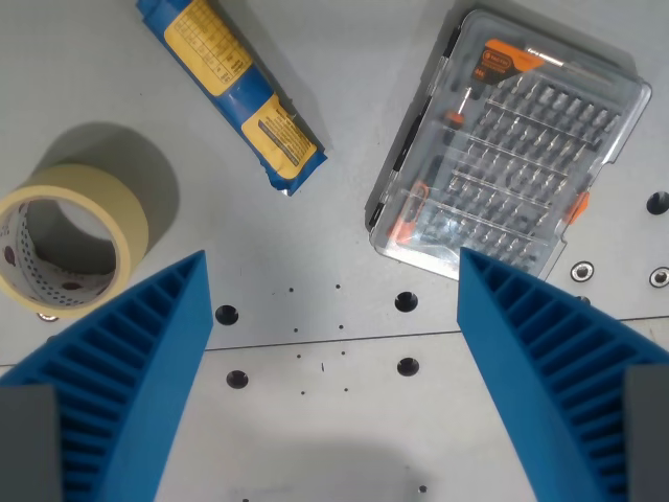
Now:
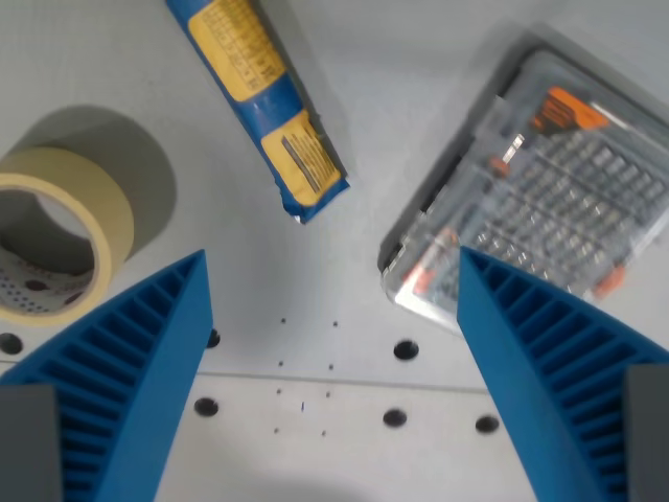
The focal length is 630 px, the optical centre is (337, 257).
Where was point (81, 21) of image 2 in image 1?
[76, 50]
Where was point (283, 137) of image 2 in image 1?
[259, 121]
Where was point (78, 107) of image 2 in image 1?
[85, 125]
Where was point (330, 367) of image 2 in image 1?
[341, 327]
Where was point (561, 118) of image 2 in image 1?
[501, 66]
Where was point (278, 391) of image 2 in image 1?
[298, 356]
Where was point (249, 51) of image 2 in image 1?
[218, 50]
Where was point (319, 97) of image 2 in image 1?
[288, 83]
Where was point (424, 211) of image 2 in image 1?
[397, 170]
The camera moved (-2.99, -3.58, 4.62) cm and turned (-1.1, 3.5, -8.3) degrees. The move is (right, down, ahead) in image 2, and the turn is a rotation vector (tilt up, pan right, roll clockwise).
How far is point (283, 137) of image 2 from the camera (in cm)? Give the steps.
Same point in image 1: (259, 121)
Lens distortion: small
Without the rotation = (259, 121) rotated by (1.1, -3.5, 8.3) degrees = (241, 94)
Disparity in y = 94 - 137 = -43 px
Pixels from centre = 94 - 257 = -163 px
Depth = (focal length · move down - pixels from centre · move ahead) / disparity = (630 · (-3.58) - (-163) · 4.62) / (-43) = (-2255.4 - (-753.06)) / (-43) = -1502.34 / (-43) = 34.9 cm
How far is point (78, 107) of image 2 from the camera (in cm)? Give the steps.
Same point in image 1: (85, 125)
Lens distortion: small
Without the rotation = (85, 125) rotated by (1.1, -3.5, 8.3) degrees = (62, 70)
Disparity in y = 70 - 107 = -37 px
Pixels from centre = 70 - 257 = -187 px
Depth = (focal length · move down - pixels from centre · move ahead) / disparity = (630 · (-3.58) - (-187) · 4.62) / (-37) = (-2255.4 - (-863.94)) / (-37) = -1391.46 / (-37) = 37.6 cm
